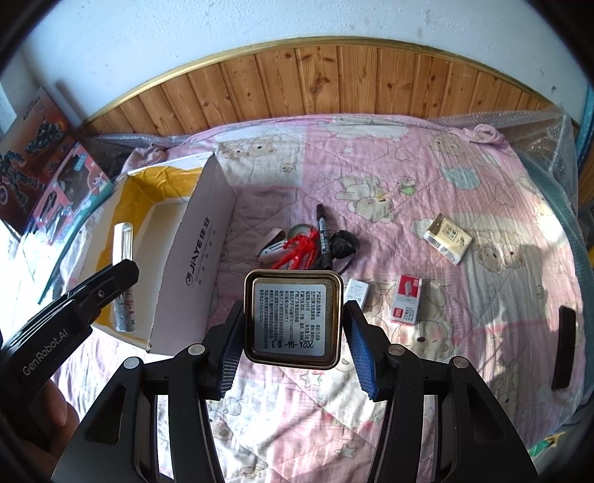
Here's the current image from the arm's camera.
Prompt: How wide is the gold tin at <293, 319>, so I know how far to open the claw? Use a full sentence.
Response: The gold tin at <293, 319> measures 4.5 cm across.

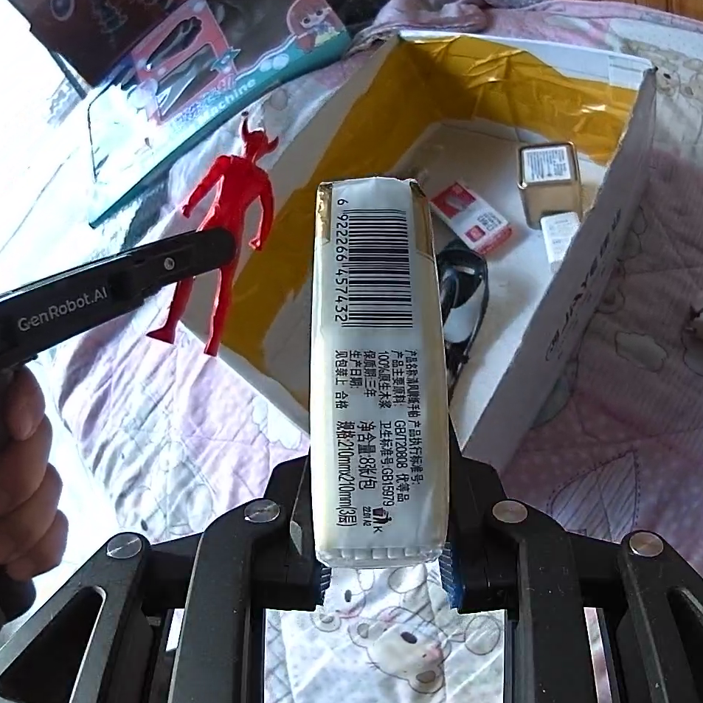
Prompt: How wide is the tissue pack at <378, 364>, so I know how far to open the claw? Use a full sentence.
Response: The tissue pack at <378, 364> measures 2.4 cm across.

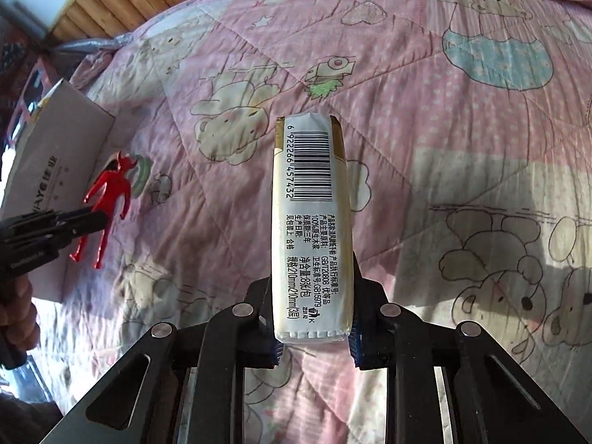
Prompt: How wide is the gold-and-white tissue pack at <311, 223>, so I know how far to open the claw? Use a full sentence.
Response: The gold-and-white tissue pack at <311, 223> measures 2.4 cm across.

